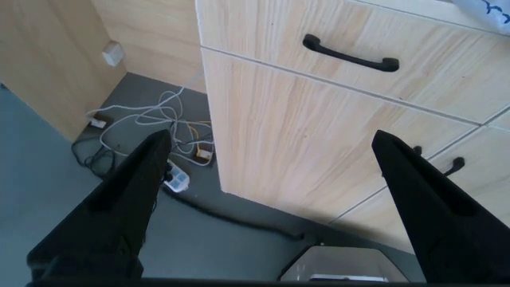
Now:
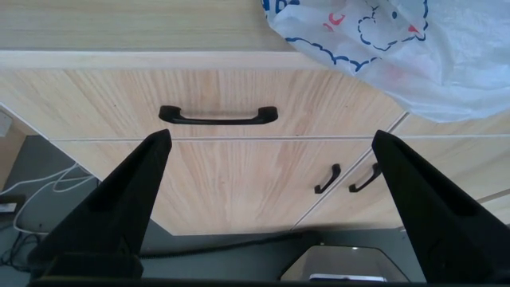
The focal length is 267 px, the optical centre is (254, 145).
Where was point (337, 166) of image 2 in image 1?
[418, 149]
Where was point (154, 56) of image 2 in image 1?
out of view
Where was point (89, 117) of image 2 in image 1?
[246, 30]
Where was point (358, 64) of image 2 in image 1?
[508, 18]
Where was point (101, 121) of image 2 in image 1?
[252, 37]
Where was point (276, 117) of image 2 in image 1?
[396, 69]
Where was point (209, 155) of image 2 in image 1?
[312, 99]
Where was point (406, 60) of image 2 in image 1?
out of view
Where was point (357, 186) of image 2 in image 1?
hidden
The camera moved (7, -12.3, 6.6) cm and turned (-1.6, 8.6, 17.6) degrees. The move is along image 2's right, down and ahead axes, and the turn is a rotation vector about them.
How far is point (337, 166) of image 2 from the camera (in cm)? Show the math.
Match in image 1: (418, 149)
Lens distortion: small
Without the rotation = (418, 149) rotated by (1.6, -8.6, -17.6) degrees = (361, 101)
Parallax in y = 101 - 166 = -65 px
Pixels from centre = 101 - 145 = -44 px
Depth = (focal length · move down - pixels from centre · move ahead) / parallax = (267 · (-12.3) - (-44) · 6.6) / (-65) = (-3284.1 - (-290.4)) / (-65) = -2993.7 / (-65) = 46.1 cm
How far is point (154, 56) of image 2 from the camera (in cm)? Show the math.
Match in image 1: out of view, so can't triangulate
Estimated depth ≈ 22.8 cm
